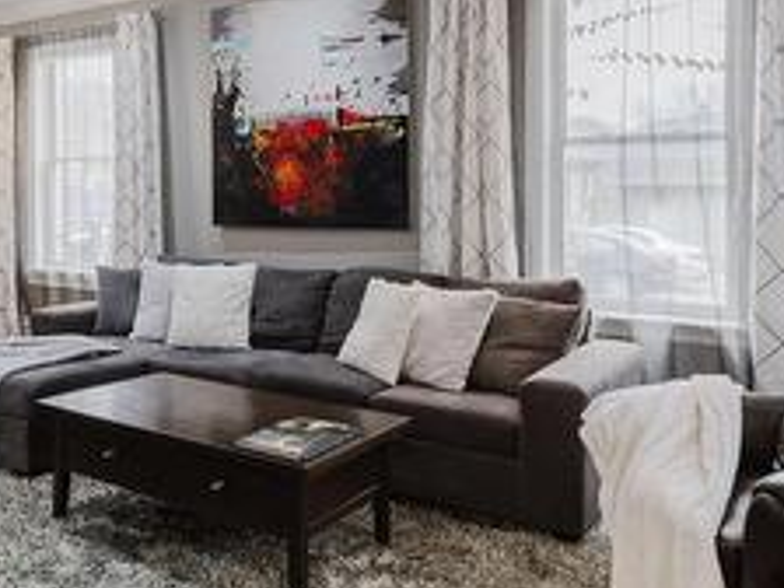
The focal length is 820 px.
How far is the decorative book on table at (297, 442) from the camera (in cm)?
261.0
